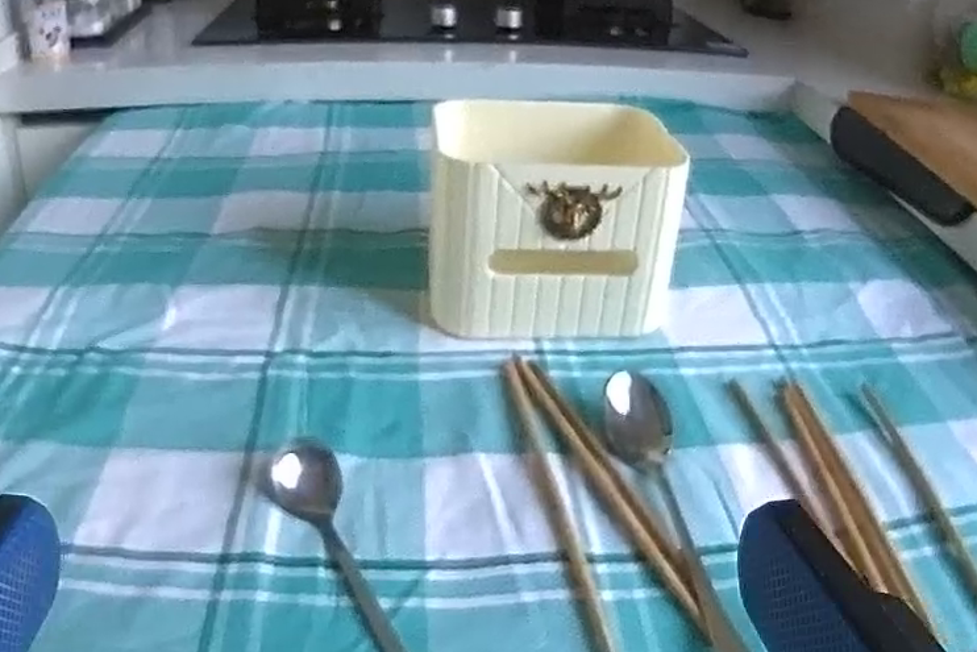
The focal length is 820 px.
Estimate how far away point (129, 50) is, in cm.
101.6
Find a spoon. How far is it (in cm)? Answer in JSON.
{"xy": [302, 480], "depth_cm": 39.5}
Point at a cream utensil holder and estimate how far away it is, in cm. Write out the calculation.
Position in the image: (557, 206)
Endpoints: (431, 217), (680, 223)
Apparent span = √((680 - 431)² + (223 - 217)²) = 249 px
Actual span ≈ 15.9 cm
Distance = focal length · actual span / apparent span = 820 · 15.9 / 249 = 52.4 cm
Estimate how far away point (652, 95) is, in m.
0.952
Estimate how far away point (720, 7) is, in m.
1.364
